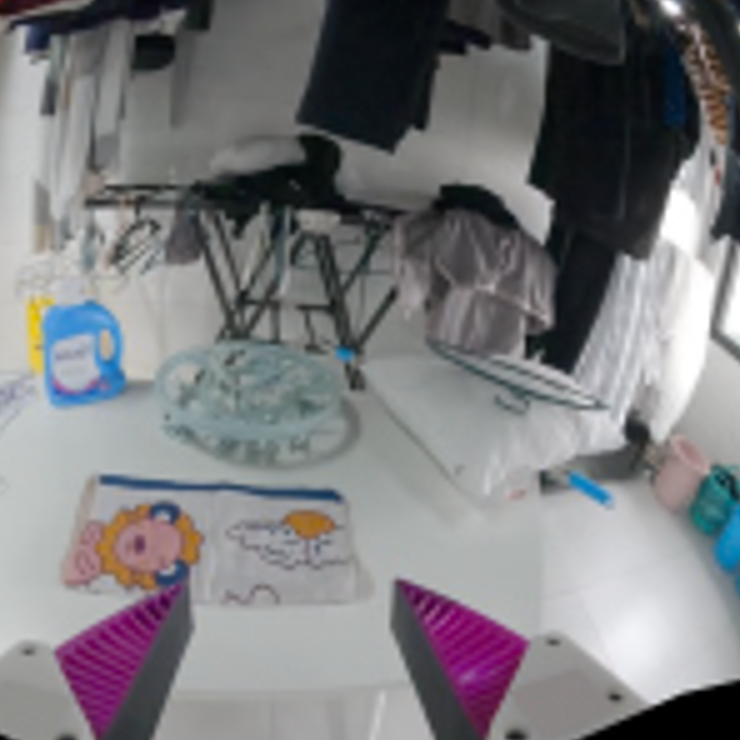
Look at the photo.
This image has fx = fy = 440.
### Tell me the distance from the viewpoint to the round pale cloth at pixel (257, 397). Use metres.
around 0.739 metres

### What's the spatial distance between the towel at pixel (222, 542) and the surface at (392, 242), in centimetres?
around 100.6 centimetres

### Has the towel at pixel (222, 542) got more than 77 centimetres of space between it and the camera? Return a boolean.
false

